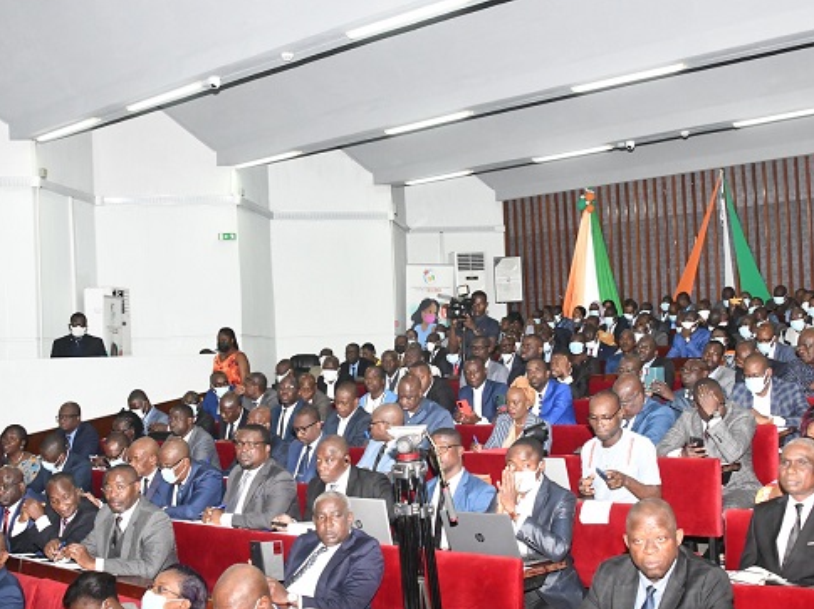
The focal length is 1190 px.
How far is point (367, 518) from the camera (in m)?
5.609
